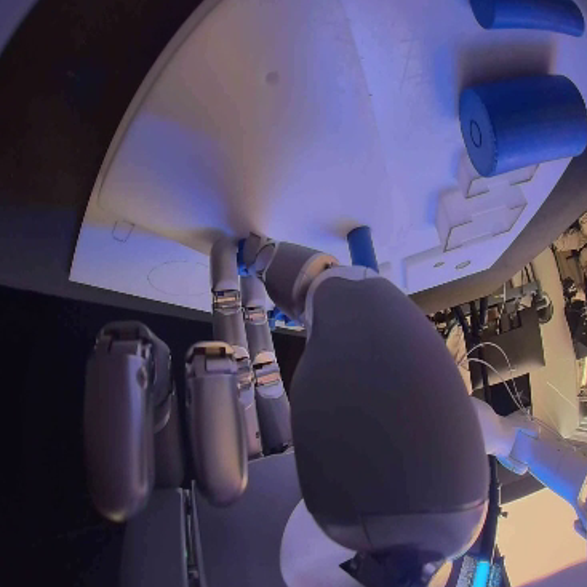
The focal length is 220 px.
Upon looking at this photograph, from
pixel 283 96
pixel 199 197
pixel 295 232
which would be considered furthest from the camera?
pixel 295 232

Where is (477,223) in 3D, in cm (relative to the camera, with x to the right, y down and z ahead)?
(13.9, -4.8, 12.7)

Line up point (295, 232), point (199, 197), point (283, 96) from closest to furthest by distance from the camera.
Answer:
point (283, 96) → point (199, 197) → point (295, 232)

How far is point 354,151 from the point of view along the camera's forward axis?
0.095m

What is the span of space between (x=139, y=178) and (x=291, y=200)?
0.258ft

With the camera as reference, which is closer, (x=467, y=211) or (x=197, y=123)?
(x=197, y=123)

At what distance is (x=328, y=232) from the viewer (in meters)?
0.150

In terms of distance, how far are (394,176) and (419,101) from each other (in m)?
0.043

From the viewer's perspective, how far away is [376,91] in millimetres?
72

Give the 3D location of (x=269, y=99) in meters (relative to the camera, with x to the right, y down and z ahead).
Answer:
(-0.009, -0.059, 0.070)

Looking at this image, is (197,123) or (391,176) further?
(391,176)

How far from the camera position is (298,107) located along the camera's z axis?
0.075 metres

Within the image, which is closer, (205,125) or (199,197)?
(205,125)

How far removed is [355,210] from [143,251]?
5.90 inches

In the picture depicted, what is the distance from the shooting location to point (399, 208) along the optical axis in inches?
5.53

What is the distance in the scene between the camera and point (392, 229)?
16.2 centimetres

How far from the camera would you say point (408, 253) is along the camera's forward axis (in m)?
0.204

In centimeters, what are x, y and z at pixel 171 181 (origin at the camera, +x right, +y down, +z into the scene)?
(-5.7, -4.4, 8.9)

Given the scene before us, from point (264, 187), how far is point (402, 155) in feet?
0.246

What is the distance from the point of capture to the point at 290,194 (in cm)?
11.3

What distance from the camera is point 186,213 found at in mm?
108

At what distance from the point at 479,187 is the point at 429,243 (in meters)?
0.093

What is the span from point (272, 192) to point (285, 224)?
2.6 cm
